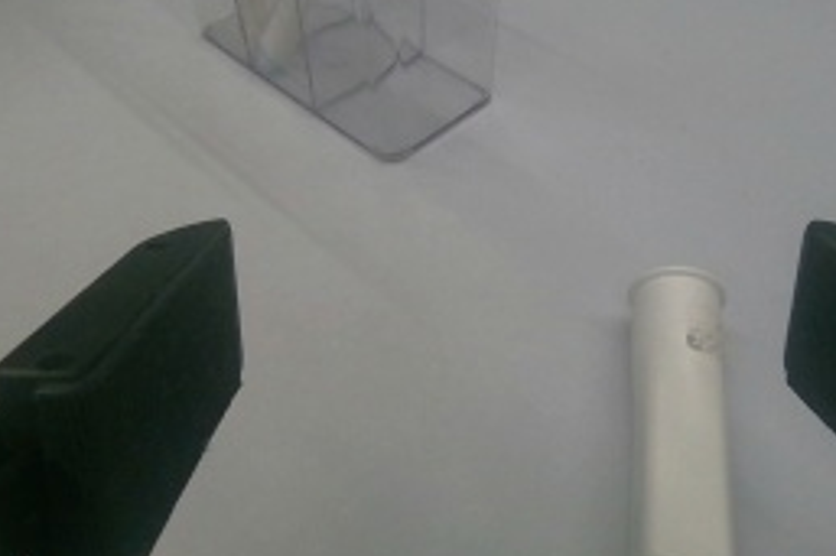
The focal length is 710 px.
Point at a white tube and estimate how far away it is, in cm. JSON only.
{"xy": [684, 443], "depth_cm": 16.4}
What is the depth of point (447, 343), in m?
0.21
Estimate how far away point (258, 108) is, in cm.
28.0
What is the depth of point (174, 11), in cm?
32.7
